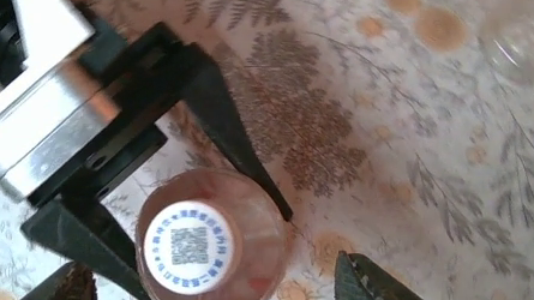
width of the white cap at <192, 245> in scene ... 29 mm
